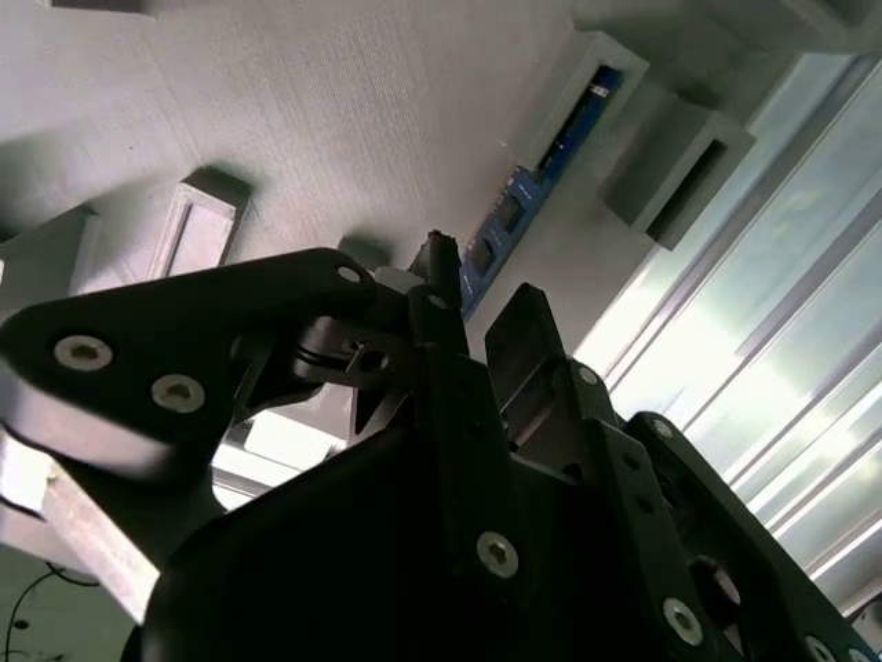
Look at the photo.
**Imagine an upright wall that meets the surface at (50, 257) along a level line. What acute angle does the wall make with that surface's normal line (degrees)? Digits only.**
89

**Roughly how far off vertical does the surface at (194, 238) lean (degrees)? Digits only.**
86

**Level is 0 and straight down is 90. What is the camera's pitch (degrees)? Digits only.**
60

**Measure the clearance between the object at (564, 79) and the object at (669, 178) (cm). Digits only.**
2.0

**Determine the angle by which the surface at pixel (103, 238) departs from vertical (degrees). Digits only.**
90

